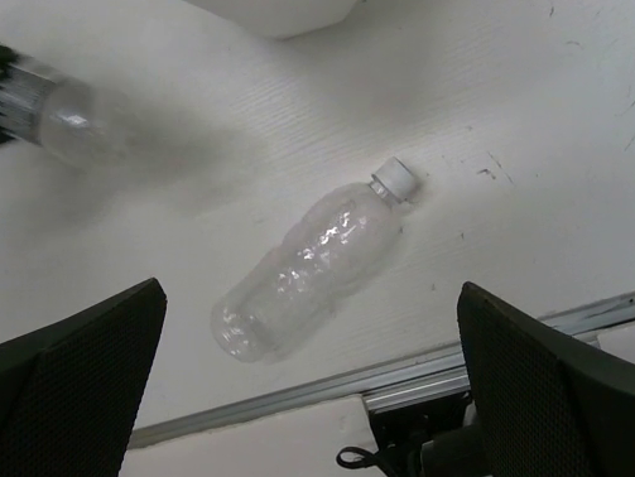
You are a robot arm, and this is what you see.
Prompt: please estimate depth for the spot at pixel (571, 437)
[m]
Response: around 0.077 m

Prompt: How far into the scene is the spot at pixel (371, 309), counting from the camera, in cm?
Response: around 43.8 cm

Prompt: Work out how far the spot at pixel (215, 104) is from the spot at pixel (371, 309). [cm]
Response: around 23.5 cm

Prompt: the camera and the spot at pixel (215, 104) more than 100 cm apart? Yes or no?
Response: no

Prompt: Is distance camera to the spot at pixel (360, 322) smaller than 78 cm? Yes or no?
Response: yes

